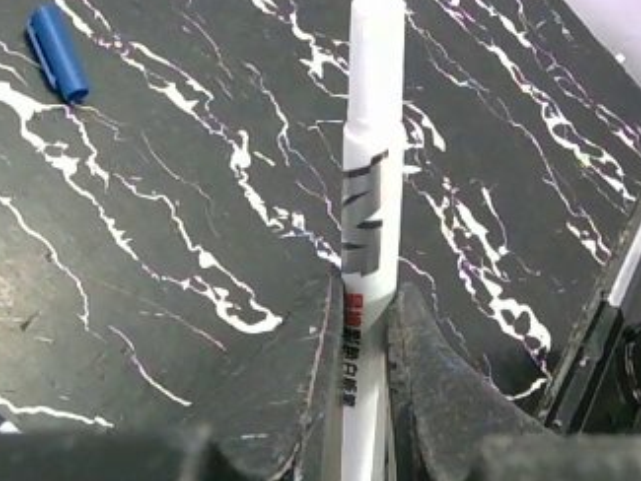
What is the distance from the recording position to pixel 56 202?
0.312m

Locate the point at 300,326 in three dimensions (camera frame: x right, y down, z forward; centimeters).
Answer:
(-0.3, 1.3, 11.6)

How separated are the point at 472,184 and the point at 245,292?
16.7 cm

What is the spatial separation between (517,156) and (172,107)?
22.4cm

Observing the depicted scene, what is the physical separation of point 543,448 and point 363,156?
0.299 feet

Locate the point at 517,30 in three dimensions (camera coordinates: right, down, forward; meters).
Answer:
(0.138, -0.147, 0.529)

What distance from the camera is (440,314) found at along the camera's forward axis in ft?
1.287

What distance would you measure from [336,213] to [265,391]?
0.292 metres

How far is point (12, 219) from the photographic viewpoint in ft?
0.987

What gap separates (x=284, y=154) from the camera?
0.379 meters

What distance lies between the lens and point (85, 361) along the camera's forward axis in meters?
0.295

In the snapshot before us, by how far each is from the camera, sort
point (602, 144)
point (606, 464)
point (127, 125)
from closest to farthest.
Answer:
point (606, 464), point (127, 125), point (602, 144)

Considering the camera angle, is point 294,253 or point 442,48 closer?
point 294,253

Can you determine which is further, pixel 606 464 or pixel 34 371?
pixel 34 371

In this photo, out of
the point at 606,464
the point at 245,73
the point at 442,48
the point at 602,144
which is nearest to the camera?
the point at 606,464

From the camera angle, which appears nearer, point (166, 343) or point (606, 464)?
point (606, 464)

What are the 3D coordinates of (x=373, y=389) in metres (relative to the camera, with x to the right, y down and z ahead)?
(0.010, 0.027, 0.145)

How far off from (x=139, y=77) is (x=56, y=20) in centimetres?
4.2

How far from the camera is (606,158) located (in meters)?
0.526

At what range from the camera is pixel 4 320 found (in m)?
0.286

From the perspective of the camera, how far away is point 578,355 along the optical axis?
43.1cm

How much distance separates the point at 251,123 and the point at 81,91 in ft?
0.272

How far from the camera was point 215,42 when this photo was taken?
0.385m
